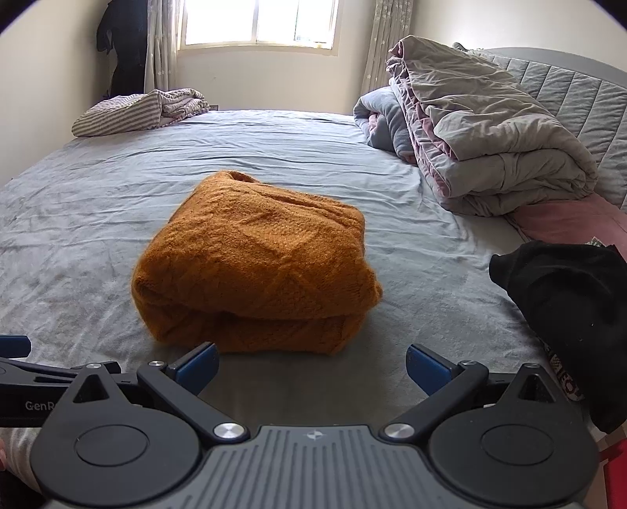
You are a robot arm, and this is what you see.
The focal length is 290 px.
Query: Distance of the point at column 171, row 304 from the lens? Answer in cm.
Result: 22.6 cm
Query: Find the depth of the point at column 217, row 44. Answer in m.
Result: 1.805 m
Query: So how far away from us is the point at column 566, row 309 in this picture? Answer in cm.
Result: 24.9 cm
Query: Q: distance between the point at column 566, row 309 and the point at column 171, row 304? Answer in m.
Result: 0.420 m
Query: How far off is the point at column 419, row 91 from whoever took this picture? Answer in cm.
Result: 70.1 cm
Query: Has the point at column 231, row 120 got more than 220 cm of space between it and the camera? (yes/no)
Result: No
